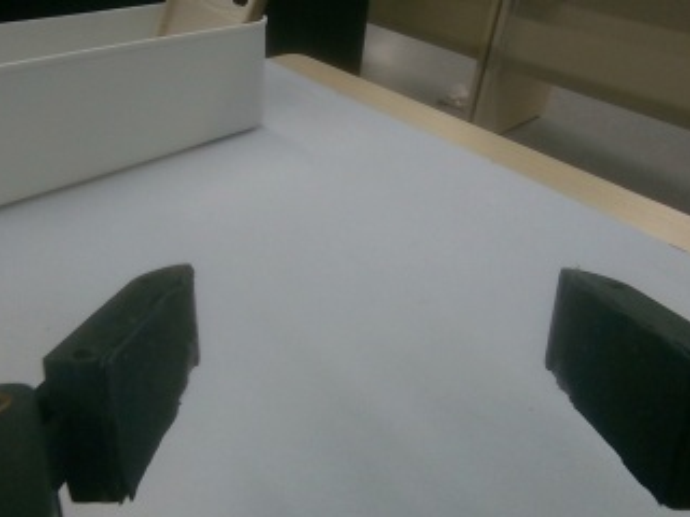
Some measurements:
Please compute the straight-line distance between the spot at x=516, y=266 and the bin near x=89, y=106. Round it.
=> approximately 0.31 meters
what's the real distance the spot at x=67, y=259 to the spot at x=568, y=401
Round it.
=> approximately 0.29 meters
What's the z-distance of the bin near x=89, y=106 from the camera? Round it.
=> approximately 0.32 meters
